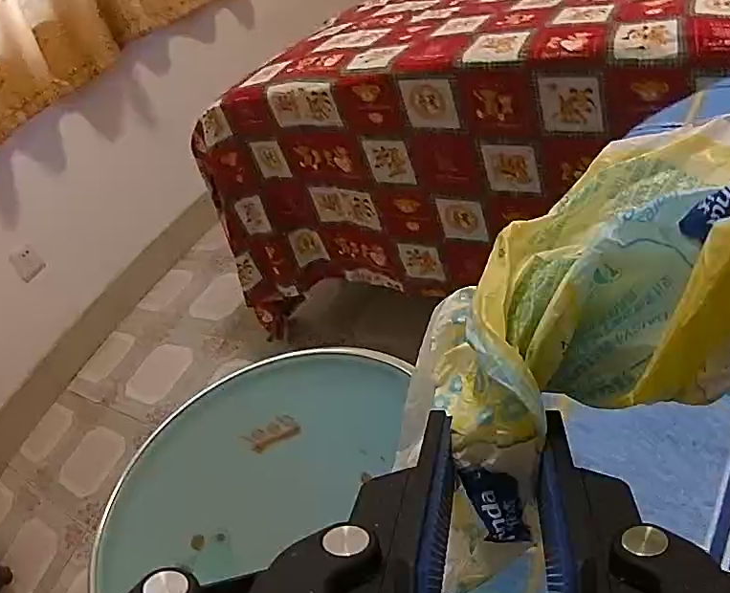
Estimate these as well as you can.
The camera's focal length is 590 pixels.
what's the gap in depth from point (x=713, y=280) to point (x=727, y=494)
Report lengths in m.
0.105 m
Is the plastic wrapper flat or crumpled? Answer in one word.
Crumpled
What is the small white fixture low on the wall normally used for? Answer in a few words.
Plugging in electrical devices
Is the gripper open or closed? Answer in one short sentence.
The gripper is closed around a crumpled plastic wrapper.
